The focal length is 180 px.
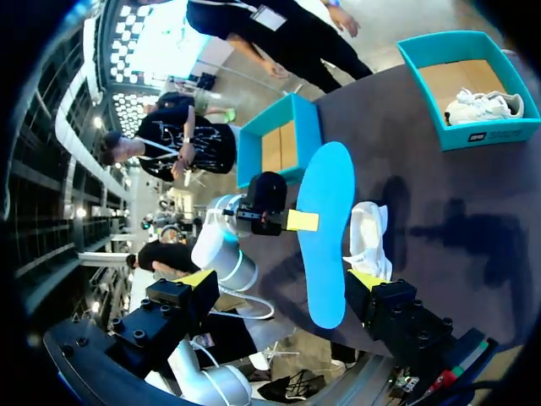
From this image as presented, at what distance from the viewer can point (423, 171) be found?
1.188ft

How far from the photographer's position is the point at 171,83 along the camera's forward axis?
4.287m

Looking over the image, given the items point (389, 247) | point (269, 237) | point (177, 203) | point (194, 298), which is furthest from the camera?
point (177, 203)

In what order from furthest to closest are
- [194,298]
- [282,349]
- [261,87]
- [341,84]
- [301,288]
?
[261,87] > [282,349] > [341,84] > [301,288] > [194,298]

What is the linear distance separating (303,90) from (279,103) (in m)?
1.480

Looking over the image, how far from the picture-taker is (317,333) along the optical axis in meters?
0.590

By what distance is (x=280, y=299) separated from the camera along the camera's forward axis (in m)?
0.762

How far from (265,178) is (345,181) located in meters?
0.147

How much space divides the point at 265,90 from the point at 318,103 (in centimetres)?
221.2

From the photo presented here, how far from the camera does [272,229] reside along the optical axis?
11.36 inches

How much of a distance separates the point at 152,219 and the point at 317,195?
3.548 metres

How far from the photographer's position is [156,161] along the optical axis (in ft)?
2.607

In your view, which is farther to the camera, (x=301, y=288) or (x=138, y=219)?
(x=138, y=219)

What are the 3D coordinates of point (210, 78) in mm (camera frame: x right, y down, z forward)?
(-2288, -4100, 4185)

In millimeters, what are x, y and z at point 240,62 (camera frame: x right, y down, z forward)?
(-1005, -3491, 3119)

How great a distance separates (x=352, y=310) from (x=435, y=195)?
44.6 cm

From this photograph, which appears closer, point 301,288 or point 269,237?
point 301,288

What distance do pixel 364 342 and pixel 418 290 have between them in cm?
27.4

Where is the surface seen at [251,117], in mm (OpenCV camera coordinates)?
(-488, -1431, 2523)

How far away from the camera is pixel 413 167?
15.11 inches

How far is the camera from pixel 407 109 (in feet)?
1.228

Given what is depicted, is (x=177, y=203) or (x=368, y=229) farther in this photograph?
(x=177, y=203)

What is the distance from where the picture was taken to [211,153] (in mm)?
955
